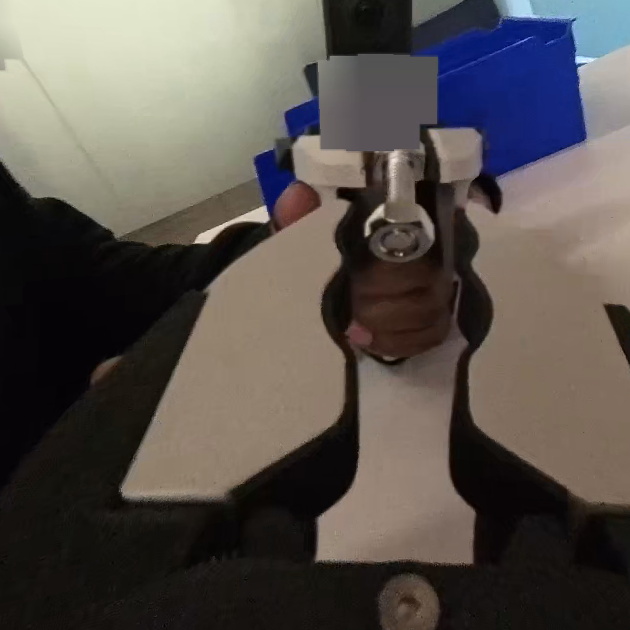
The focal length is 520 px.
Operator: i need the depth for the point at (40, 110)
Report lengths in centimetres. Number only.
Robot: 133.4
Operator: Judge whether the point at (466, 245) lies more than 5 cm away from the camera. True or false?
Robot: True.
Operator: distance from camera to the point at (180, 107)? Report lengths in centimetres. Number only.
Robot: 133.6
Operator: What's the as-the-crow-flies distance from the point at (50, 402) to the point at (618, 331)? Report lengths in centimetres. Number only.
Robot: 34.9
